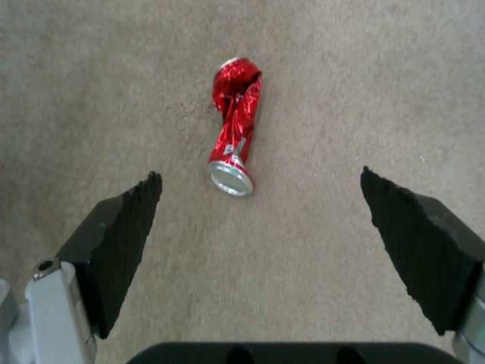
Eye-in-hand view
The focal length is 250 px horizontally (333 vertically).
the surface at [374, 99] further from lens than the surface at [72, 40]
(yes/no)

no

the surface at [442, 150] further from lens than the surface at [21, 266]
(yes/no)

no

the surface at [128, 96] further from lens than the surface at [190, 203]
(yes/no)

yes

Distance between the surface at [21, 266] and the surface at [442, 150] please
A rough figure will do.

0.53 metres

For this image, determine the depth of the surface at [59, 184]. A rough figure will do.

0.35 metres

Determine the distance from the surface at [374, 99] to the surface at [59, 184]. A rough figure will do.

0.42 metres

